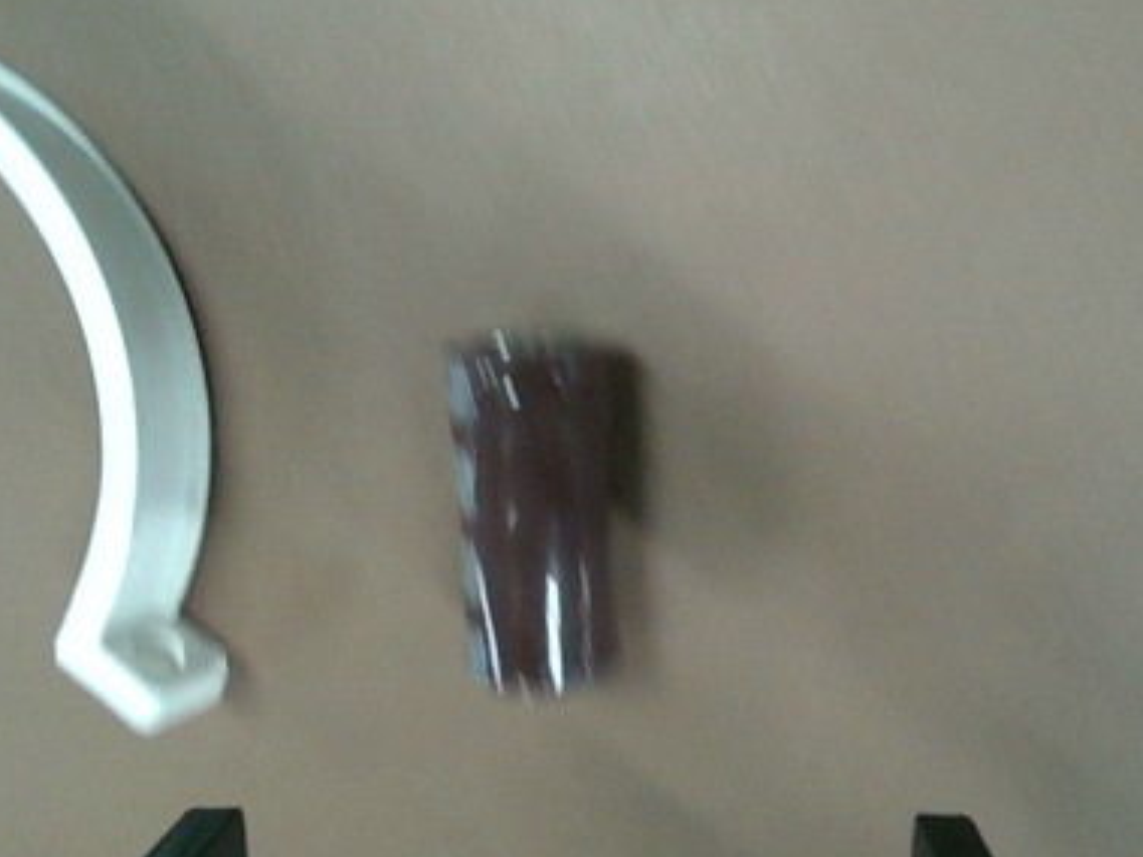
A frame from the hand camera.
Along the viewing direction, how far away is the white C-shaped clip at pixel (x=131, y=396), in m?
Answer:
0.22 metres
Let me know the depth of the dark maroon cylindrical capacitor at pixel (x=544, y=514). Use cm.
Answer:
20 centimetres
